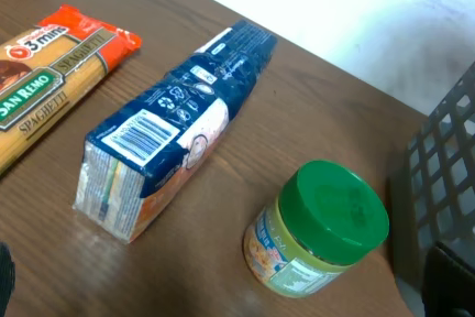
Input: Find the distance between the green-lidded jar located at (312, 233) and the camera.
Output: 21.5 centimeters
